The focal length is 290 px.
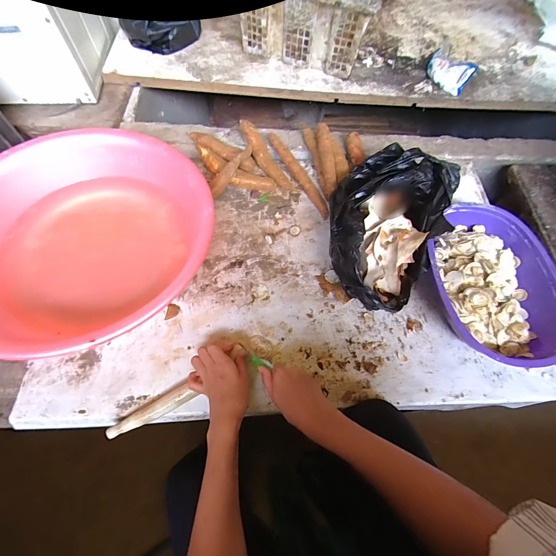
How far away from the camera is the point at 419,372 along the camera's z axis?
491 mm

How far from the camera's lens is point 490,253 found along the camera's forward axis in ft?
1.802

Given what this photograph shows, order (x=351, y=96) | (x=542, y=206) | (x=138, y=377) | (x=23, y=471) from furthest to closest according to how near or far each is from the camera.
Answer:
1. (x=23, y=471)
2. (x=351, y=96)
3. (x=542, y=206)
4. (x=138, y=377)

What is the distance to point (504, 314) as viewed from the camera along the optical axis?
0.493 meters

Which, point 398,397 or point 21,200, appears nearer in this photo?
point 398,397

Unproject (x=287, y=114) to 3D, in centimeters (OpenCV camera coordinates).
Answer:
(4.5, -80.0, 142.5)

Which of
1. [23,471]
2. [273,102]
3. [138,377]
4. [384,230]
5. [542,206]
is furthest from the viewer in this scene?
[273,102]

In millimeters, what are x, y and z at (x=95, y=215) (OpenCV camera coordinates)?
(-352, -121, 563)

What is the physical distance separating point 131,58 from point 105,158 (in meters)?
0.364

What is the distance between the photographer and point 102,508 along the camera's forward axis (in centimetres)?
83.8

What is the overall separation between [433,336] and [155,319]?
1.608ft

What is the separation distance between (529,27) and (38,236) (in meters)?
1.496

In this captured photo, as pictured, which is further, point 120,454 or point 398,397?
point 120,454

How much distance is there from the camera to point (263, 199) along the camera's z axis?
0.643 m

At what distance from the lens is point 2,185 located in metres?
0.502

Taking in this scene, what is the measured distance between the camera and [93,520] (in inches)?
32.32

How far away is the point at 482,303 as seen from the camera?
486 mm

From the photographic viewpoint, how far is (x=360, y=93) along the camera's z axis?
0.761 metres

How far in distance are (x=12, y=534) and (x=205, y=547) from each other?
952 millimetres

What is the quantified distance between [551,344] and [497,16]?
3.692 ft

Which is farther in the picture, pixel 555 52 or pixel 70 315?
pixel 555 52

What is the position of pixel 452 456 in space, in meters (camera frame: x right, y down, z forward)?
(0.519, 0.529, 0.866)

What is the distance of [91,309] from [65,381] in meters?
0.115
